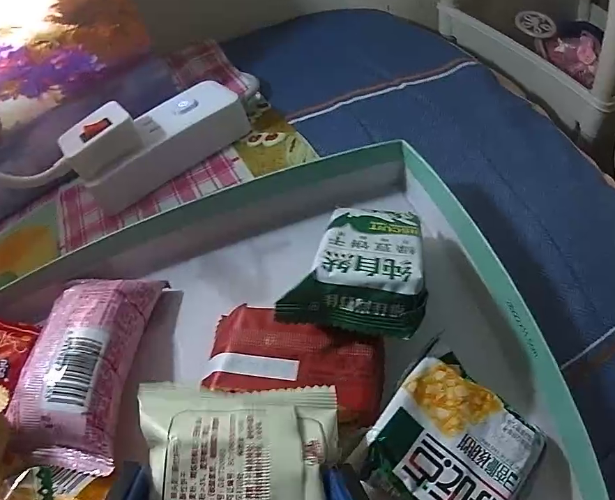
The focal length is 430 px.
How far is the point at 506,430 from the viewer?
0.442 feet

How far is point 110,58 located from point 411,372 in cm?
28.0

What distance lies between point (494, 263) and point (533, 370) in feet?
0.159

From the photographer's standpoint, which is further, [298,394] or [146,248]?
[146,248]

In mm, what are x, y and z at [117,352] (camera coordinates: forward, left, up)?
(167, 81, -42)

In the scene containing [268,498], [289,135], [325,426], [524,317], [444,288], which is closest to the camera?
[268,498]

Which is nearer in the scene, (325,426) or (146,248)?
(325,426)

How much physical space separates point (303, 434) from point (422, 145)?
0.208 meters

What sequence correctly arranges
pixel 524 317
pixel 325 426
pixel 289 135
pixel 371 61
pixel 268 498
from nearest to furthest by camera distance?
pixel 268 498 → pixel 325 426 → pixel 524 317 → pixel 289 135 → pixel 371 61

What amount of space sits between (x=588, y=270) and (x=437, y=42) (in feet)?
0.836

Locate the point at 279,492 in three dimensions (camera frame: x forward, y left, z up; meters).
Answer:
(0.103, 0.006, -0.065)

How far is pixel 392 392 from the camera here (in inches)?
6.12

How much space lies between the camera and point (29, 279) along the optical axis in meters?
0.203

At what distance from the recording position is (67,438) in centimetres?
13.3

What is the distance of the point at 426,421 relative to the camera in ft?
0.456

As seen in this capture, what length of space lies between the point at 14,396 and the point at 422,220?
219mm

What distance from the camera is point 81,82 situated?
0.266m

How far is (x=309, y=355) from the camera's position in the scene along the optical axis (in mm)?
159

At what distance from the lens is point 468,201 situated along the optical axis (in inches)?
9.45

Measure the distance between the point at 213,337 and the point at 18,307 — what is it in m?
0.123

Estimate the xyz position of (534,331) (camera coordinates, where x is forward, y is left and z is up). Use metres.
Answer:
(0.157, -0.094, -0.027)

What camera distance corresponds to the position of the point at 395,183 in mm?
242
